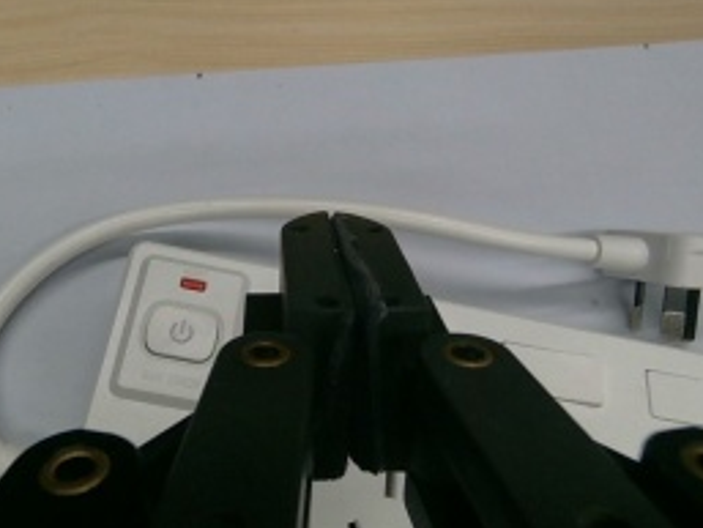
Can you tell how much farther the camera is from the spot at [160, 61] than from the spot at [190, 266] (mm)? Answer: 80 mm
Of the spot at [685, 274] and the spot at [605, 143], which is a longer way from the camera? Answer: The spot at [605, 143]
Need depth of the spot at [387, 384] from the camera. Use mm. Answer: 82 mm
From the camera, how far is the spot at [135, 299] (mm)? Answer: 151 mm
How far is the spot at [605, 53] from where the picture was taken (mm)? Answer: 269 mm
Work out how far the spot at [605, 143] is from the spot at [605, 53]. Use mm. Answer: 50 mm
